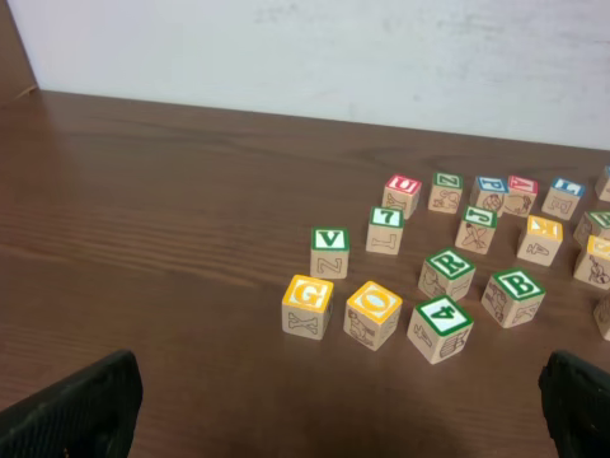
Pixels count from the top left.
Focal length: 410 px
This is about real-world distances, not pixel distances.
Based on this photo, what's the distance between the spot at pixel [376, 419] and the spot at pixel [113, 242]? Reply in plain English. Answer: Straight-line distance, the spot at pixel [376, 419] to the spot at pixel [113, 242]: 26.9 centimeters.
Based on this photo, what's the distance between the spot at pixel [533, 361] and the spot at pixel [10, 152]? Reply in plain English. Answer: Straight-line distance, the spot at pixel [533, 361] to the spot at pixel [10, 152]: 58.1 centimeters.
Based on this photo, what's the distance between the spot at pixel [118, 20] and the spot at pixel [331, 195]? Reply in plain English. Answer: Straight-line distance, the spot at pixel [118, 20] to the spot at pixel [331, 195]: 40.4 centimeters.
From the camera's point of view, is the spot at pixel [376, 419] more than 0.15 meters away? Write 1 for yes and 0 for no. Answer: 1
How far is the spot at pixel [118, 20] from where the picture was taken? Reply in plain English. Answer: In this image, the depth of the spot at pixel [118, 20] is roughly 58.6 centimeters.
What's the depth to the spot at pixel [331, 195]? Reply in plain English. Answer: The range from the camera to the spot at pixel [331, 195] is 44.4 centimeters.
